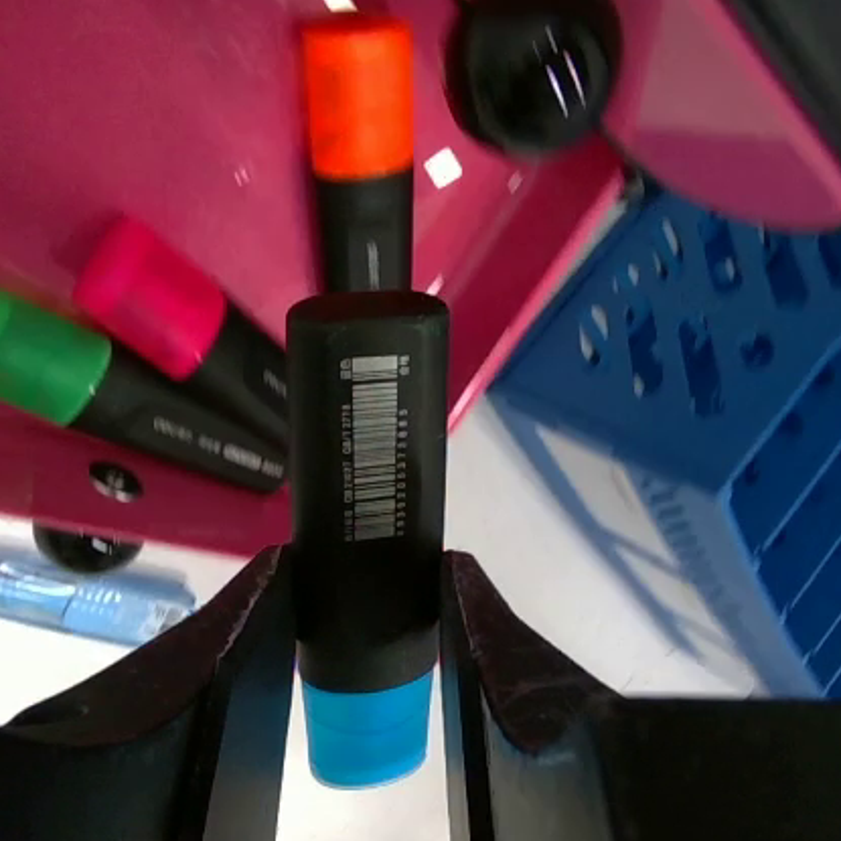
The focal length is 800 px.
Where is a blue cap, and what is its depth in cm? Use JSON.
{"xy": [367, 734], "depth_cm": 14.7}
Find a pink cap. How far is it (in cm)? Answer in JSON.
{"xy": [150, 294], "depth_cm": 19.7}
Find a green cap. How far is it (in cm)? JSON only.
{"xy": [23, 355], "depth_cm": 19.1}
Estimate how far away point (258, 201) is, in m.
0.211
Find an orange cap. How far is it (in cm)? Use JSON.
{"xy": [357, 96], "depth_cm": 18.8}
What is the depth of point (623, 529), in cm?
37.7
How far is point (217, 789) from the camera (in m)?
0.075
